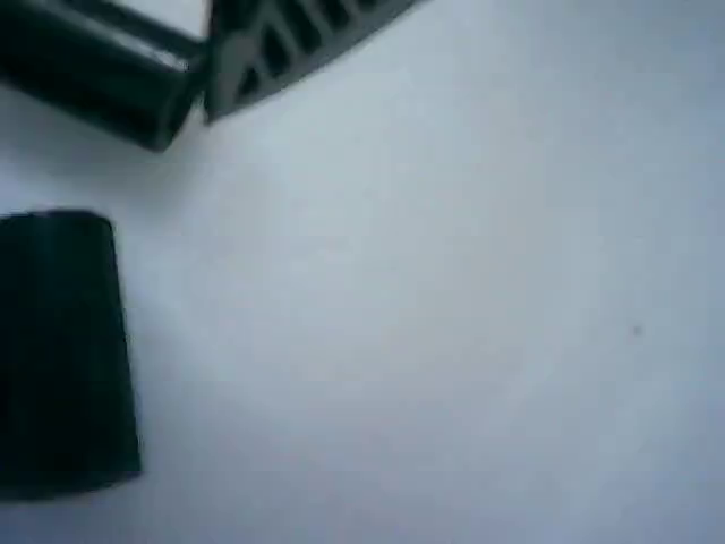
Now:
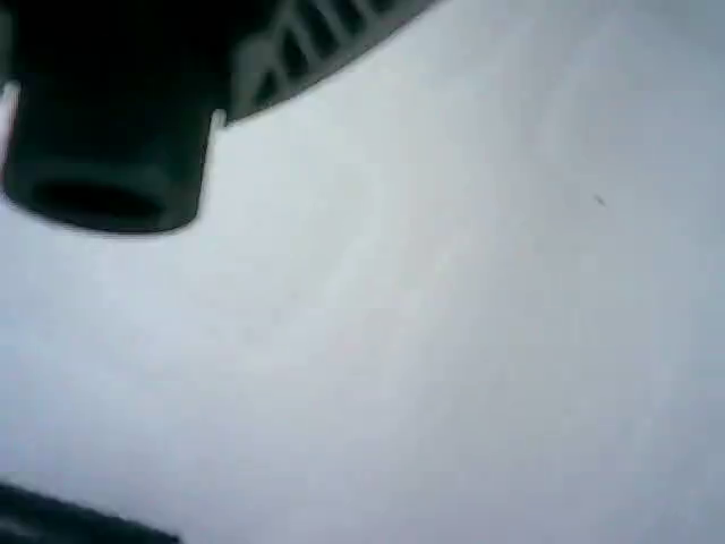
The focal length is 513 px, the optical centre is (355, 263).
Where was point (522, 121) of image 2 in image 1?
[569, 315]
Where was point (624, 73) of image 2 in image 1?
[694, 275]
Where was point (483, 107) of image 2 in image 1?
[525, 294]
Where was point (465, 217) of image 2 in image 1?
[488, 412]
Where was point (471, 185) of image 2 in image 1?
[501, 378]
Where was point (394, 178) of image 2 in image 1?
[412, 362]
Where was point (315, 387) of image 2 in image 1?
out of view
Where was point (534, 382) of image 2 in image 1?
out of view
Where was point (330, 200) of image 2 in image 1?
[332, 378]
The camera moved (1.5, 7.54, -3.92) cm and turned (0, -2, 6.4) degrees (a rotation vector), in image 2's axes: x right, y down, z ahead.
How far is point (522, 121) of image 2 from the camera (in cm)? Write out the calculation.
Match in image 1: (569, 315)
Lens distortion: small
Without the rotation = (569, 315) rotated by (0, 2, -6.4) degrees = (595, 290)
Disparity in y = 290 − 121 = 169 px
Pixels from centre = 290 − 263 = 27 px
Depth = (focal length × move down − pixels from centre × move ahead) / disparity = (513 × 7.54 − 27 × (-3.92)) / 169 = (3868.02 − (-105.84)) / 169 = 3973.86 / 169 = 23.5 cm
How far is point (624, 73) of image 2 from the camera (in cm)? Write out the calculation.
Match in image 1: (694, 275)
Lens distortion: small
Without the rotation = (694, 275) rotated by (0, 2, -6.4) degrees = (720, 235)
Disparity in y = 235 − 73 = 162 px
Pixels from centre = 235 − 263 = -28 px
Depth = (focal length × move down − pixels from centre × move ahead) / disparity = (513 × 7.54 − (-28) × (-3.92)) / 162 = (3868.02 − 109.76) / 162 = 3758.26 / 162 = 23.2 cm
